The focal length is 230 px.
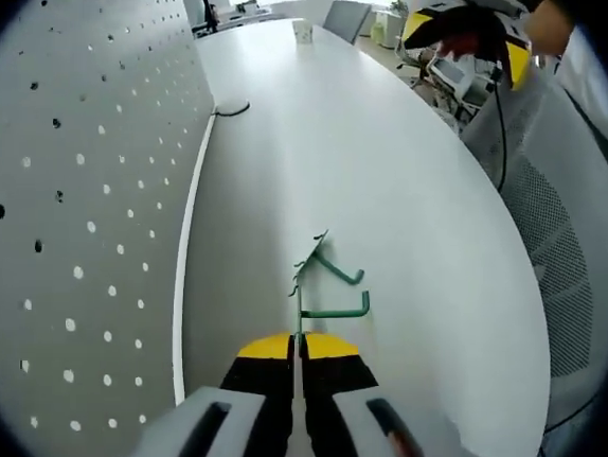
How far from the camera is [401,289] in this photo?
0.154 m

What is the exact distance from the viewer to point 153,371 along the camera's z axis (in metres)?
0.097

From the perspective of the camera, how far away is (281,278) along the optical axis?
16.5cm

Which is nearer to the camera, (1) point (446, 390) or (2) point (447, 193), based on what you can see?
(1) point (446, 390)

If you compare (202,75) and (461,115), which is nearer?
(202,75)

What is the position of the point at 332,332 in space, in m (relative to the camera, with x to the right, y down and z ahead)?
(0.020, 0.072, 0.143)

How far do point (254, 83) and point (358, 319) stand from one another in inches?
16.70

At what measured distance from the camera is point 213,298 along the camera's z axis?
15.8 cm

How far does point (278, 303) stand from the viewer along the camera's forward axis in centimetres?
15.5

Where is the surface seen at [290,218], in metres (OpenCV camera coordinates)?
(-0.011, -0.008, 0.192)

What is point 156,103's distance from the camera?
0.138m

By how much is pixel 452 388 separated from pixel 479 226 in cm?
15.4

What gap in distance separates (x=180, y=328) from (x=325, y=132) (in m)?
0.256

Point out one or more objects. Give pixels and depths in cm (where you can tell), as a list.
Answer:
- white perforated mounting plate [68,183]
- green wire hook assembly [335,314]
- white bench [376,161]: 22.3 cm

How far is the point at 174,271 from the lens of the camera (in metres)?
0.157

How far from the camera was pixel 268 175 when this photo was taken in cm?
22.1

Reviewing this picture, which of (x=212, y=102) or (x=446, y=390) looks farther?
(x=212, y=102)

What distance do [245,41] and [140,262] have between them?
948 mm
